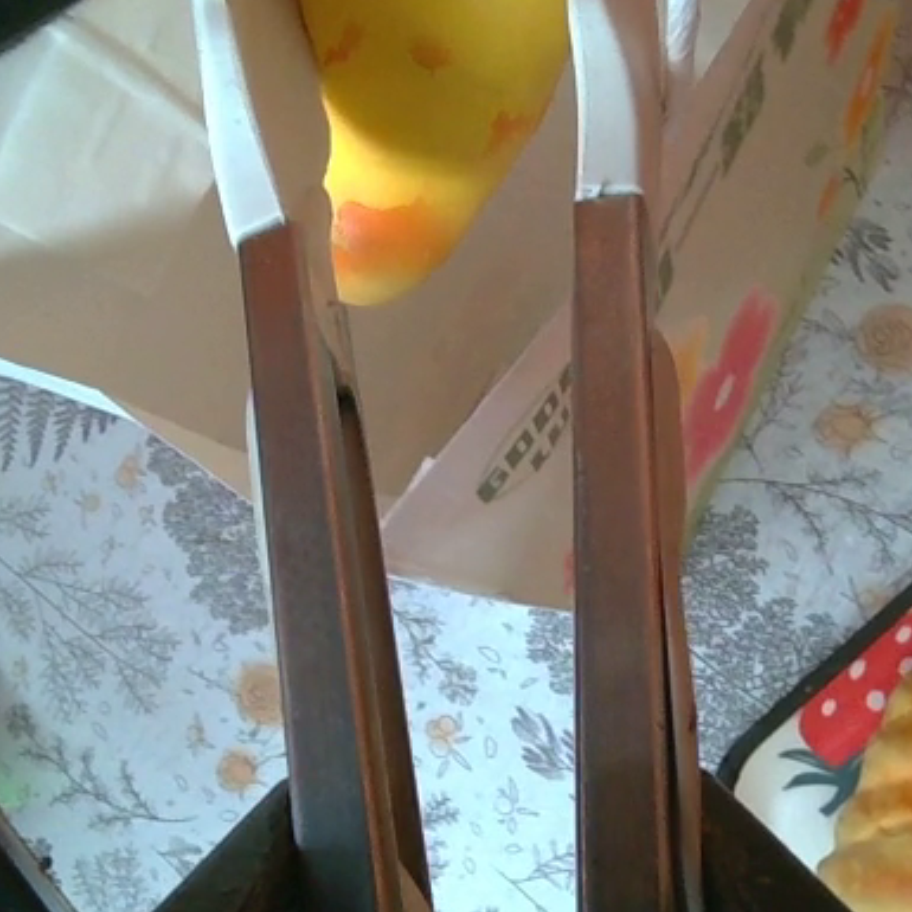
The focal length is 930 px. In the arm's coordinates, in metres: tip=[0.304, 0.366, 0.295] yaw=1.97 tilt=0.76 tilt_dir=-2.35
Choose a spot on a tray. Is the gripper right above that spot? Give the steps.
Tray: pixel (792, 766)
Going straight down, the gripper lands at: (492, 817)
Offset right in the image ~ 0.019 m
Offset up in the image ~ -0.009 m (measured parallel to the ground, though from here the point appears above the landing spot)
Image right, in the arm's axes = (cos(yaw), sin(yaw)) = (cos(1.97), sin(1.97)) = (-0.389, 0.921)
Image up, in the arm's axes = (-sin(yaw), cos(yaw)) = (-0.921, -0.389)
Move = offset right * image right + offset up * image up = 0.019 * (-0.389, 0.921) + (-0.009) * (-0.921, -0.389) = (0.001, 0.021) m
Target = tip + move = (0.304, 0.366) + (0.001, 0.021) = (0.305, 0.387) m
Distance to move = sqrt(0.001**2 + 0.021**2) = 0.021 m
Lined up (within 0.02 m)? 0.021 >= 0.02, so no
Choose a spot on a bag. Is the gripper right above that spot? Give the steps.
Bag: pixel (60, 257)
Going straight down, the gripper lands at: (492, 817)
Offset right in the image ~ -0.102 m
Offset up in the image ~ 0.101 m
Image right, in the arm's axes = (cos(yaw), sin(yaw)) = (cos(1.97), sin(1.97)) = (-0.389, 0.921)
Image up, in the arm's axes = (-sin(yaw), cos(yaw)) = (-0.921, -0.389)
Move = offset right * image right + offset up * image up = -0.102 * (-0.389, 0.921) + 0.101 * (-0.921, -0.389) = (-0.053, -0.133) m
Target = tip + move = (0.304, 0.366) + (-0.053, -0.133) = (0.251, 0.233) m
Distance to move = sqrt((-0.053)**2 + (-0.133)**2) = 0.143 m
Lined up (within 0.02 m)? 0.143 >= 0.02, so no
